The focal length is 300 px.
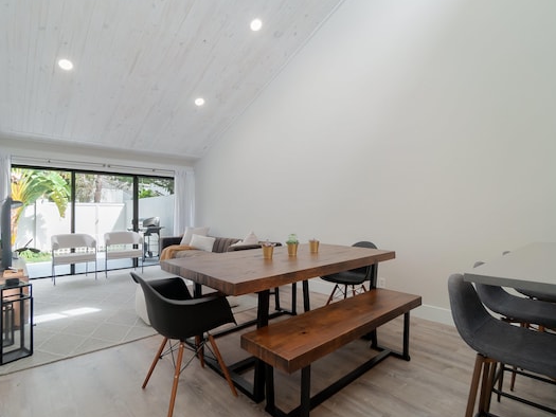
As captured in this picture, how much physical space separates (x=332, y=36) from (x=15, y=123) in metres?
4.72

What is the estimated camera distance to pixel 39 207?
4902 mm

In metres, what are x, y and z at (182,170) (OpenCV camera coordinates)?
(-2.13, -0.84, 6.53)

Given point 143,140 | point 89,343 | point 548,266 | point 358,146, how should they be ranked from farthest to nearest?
point 143,140 → point 358,146 → point 89,343 → point 548,266

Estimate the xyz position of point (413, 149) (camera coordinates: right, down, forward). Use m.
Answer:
(1.44, -0.64, 3.38)

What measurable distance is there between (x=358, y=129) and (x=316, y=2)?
1.70m

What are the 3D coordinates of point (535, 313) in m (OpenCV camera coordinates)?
(1.43, 0.59, 1.82)

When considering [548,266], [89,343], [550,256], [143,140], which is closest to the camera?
[548,266]

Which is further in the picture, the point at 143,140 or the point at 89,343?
the point at 143,140

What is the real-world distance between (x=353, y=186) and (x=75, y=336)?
3.36m

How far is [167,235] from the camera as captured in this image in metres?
6.56

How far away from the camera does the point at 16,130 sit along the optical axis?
4301 millimetres

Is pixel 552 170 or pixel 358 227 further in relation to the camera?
pixel 358 227

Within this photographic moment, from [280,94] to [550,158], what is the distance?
11.0ft

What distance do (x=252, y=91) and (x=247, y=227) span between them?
233 centimetres

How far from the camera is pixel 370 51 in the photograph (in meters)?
3.72

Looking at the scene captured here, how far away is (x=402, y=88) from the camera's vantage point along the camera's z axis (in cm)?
346

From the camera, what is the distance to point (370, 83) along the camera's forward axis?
3712mm

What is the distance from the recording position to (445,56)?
10.4 ft

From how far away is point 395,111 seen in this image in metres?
3.51

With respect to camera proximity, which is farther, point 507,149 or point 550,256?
point 507,149

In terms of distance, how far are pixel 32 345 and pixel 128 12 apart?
3423mm

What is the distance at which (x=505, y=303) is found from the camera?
197 centimetres
